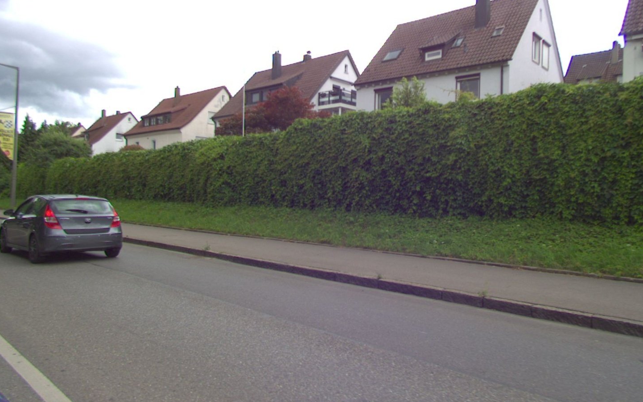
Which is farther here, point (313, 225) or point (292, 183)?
point (292, 183)

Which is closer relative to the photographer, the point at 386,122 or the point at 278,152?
the point at 386,122

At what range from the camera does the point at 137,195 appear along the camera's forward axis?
82.8 feet

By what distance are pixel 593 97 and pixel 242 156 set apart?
41.4ft

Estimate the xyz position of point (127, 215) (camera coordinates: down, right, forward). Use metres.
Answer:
(0.30, -4.24, 10.05)

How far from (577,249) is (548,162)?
7.91ft

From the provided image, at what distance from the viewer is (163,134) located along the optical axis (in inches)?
1832

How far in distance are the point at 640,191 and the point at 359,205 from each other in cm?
738

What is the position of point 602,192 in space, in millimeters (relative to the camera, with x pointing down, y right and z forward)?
(-165, 5907, 9015)

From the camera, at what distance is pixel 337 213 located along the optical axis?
46.8ft

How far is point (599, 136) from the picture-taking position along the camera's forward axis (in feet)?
30.0

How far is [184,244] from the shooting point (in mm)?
12497

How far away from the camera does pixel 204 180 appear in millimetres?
19635

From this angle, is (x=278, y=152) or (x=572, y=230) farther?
(x=278, y=152)

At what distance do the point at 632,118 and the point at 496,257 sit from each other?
3933 millimetres

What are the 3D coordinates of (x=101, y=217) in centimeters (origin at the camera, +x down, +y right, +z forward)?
(31, -455, 956)

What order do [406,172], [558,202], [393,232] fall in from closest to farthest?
[558,202], [393,232], [406,172]

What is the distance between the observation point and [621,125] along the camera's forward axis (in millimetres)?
8847

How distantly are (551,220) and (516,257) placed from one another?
6.33ft

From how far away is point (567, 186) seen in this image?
9.47m

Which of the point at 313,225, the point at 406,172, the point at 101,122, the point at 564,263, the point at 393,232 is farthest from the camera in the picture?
the point at 101,122

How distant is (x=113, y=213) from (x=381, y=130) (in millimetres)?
7376

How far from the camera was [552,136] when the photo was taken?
32.1ft
